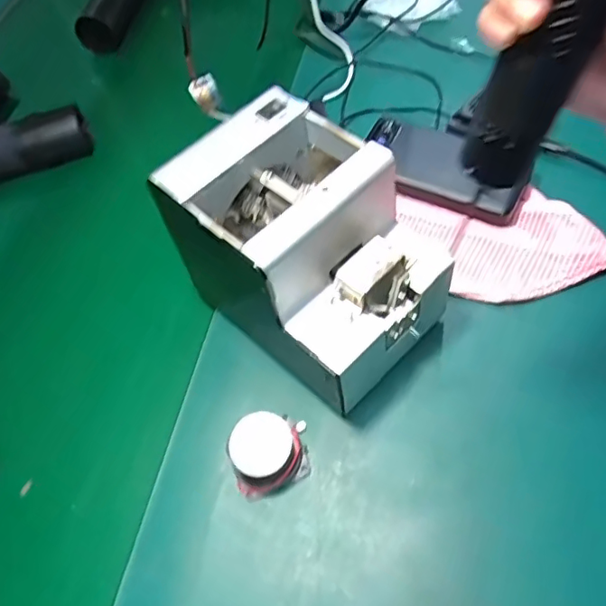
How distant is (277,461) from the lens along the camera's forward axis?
0.397m

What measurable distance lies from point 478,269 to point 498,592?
10.66 inches

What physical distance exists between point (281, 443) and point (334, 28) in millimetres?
541

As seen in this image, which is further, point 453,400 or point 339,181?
point 453,400

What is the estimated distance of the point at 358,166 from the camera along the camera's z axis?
37.5cm

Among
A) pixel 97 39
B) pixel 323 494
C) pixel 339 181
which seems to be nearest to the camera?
pixel 339 181

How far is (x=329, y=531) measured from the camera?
396mm

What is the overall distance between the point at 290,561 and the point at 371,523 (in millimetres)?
61

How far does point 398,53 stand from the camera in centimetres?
66.6

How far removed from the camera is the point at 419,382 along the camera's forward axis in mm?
444

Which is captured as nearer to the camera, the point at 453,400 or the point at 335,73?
the point at 453,400

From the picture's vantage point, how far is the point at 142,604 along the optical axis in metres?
0.375

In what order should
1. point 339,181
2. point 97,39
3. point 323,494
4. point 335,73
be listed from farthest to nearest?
point 97,39
point 335,73
point 323,494
point 339,181

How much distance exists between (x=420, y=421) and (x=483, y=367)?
69 millimetres

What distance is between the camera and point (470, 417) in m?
0.434

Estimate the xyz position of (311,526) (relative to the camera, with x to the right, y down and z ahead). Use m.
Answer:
(0.006, 0.156, 0.400)

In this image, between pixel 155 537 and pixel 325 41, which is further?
pixel 325 41

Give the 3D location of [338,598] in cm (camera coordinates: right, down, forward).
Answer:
(2.3, 19.3, 37.3)

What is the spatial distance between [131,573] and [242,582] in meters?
0.075

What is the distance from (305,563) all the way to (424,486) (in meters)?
0.099

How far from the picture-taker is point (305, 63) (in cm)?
68.4

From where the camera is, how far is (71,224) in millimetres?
729

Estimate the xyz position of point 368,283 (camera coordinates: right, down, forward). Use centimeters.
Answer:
(4.3, -1.3, 37.8)
